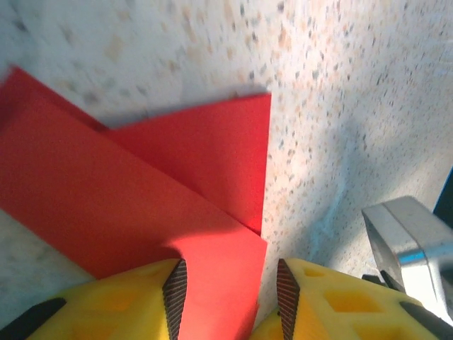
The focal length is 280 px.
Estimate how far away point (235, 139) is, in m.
0.09
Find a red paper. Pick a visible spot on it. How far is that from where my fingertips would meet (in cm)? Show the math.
Where the fingertips would meet: at (230, 270), depth ≈ 9.3 cm
Red paper: at (106, 208), depth ≈ 6.7 cm
Ahead = object depth − fingertip depth = 6.7 − 9.3 = -2.6 cm
Right of the fingertips ≈ -3.1 cm
Down from the fingertips ≈ -2.5 cm
Distance = √(ahead² + right² + down²) = √((-2.6)² + (-3.1)² + (-2.5)²) = 4.8 cm
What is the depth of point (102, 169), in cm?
6.4
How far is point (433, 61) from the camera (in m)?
0.20
